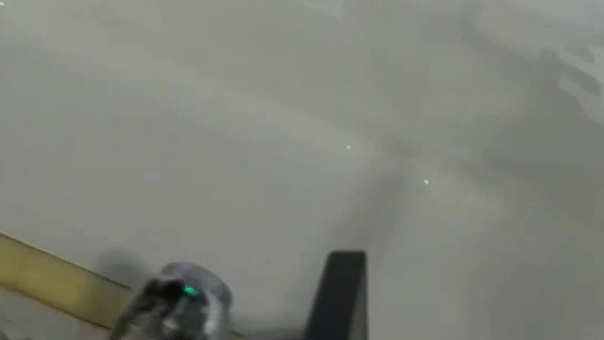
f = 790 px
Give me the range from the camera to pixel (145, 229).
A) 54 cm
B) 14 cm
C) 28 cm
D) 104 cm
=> A
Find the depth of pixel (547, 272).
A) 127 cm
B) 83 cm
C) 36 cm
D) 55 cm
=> D
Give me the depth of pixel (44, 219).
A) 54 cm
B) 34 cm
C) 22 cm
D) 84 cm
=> A
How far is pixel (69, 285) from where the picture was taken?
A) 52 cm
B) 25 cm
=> A
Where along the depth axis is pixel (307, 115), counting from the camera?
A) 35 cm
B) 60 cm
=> B
